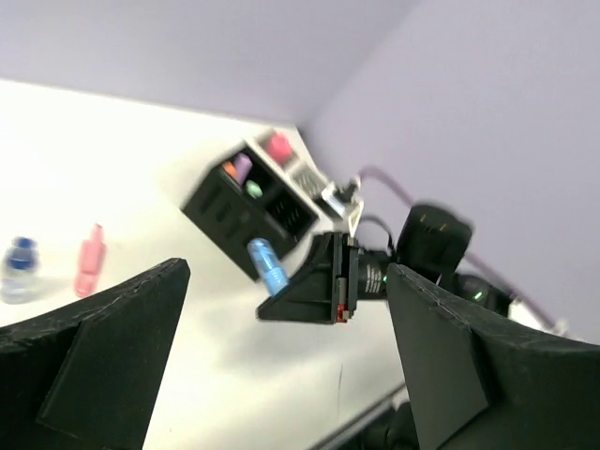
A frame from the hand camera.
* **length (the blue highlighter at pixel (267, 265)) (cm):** 6.4
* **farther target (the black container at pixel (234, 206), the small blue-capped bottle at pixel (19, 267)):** black container
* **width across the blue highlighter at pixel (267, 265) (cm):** 2.7
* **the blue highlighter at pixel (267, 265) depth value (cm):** 40.4
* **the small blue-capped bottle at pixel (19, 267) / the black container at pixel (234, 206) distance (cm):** 29.3
